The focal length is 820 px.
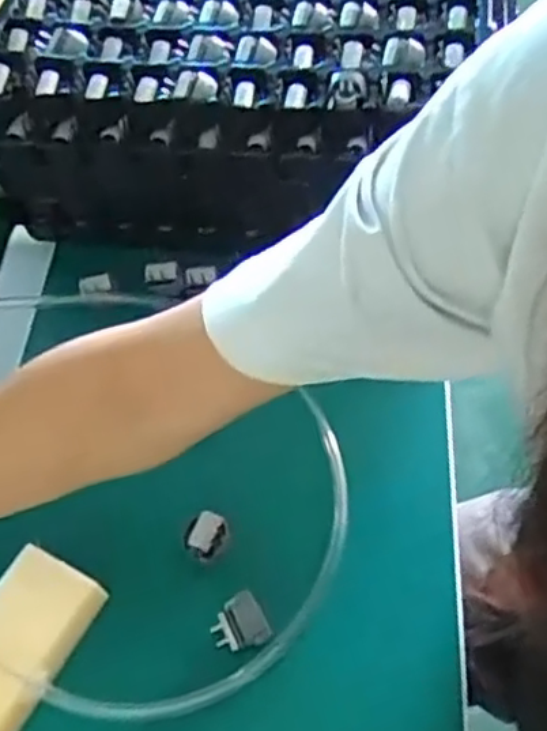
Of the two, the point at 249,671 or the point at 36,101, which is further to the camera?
the point at 36,101

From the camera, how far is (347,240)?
1.007 feet

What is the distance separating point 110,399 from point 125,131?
0.698ft

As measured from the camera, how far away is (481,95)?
0.865 ft

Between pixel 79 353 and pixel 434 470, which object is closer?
pixel 79 353

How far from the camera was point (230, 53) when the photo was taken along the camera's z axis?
51.6 centimetres

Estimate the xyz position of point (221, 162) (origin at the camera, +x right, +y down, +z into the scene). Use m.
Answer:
(-0.033, -0.130, 0.520)

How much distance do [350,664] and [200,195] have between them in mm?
311

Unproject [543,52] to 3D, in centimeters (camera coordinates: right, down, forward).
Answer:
(8.5, -9.8, 24.7)

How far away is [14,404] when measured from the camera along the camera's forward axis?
407mm

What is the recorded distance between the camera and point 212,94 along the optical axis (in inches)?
19.79

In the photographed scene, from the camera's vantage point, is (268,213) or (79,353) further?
(268,213)

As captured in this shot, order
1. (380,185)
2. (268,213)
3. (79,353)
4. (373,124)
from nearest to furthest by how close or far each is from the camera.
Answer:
(380,185) < (79,353) < (373,124) < (268,213)

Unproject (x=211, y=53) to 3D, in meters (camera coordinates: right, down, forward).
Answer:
(-0.040, -0.199, 0.515)

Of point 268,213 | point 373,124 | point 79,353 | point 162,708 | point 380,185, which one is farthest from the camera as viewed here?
point 268,213

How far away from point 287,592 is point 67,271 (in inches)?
12.66

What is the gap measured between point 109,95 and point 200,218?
108 millimetres

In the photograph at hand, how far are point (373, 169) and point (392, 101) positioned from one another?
0.620 ft

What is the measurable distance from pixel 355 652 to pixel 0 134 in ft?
1.282

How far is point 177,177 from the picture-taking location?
54.9cm

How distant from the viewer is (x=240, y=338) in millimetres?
338

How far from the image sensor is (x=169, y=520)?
1.597 ft

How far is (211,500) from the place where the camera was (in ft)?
1.602
